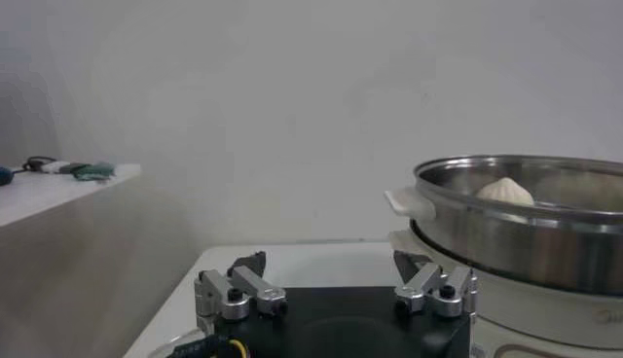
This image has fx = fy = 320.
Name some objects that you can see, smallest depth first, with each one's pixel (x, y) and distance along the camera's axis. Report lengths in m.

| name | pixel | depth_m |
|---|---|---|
| metal steamer pot | [571, 239] | 0.260 |
| white electric cooker | [516, 319] | 0.299 |
| green cloth | [99, 171] | 0.502 |
| black cable | [33, 163] | 0.562 |

